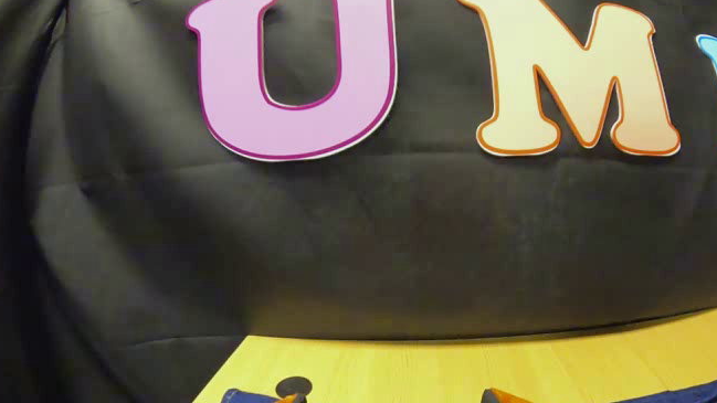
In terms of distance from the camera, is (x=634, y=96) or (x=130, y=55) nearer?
(x=634, y=96)

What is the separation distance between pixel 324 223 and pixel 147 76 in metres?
0.401

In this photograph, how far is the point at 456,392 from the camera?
0.390 meters

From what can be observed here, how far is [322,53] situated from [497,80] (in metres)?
0.219

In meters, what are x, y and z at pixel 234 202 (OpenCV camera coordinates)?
(-0.179, -0.002, 0.490)

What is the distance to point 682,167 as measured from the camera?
0.360m

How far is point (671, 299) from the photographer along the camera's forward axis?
1.340 ft

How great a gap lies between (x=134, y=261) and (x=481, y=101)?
640mm

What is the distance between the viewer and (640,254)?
402 mm

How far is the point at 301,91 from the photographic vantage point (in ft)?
1.416

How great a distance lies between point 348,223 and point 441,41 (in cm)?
29.4

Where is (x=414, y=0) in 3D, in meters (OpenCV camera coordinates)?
(0.062, -0.296, 0.382)

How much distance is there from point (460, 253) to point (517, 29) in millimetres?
350

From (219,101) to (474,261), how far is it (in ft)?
1.420

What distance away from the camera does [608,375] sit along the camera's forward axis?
0.352m

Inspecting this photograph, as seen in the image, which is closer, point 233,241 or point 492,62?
point 492,62

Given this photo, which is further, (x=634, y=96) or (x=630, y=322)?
(x=630, y=322)

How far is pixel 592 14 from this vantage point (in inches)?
13.82

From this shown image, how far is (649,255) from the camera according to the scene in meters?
0.400

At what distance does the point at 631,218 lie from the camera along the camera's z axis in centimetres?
39.4

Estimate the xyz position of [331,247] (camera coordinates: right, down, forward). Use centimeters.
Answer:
(-3.7, 7.2, 48.1)
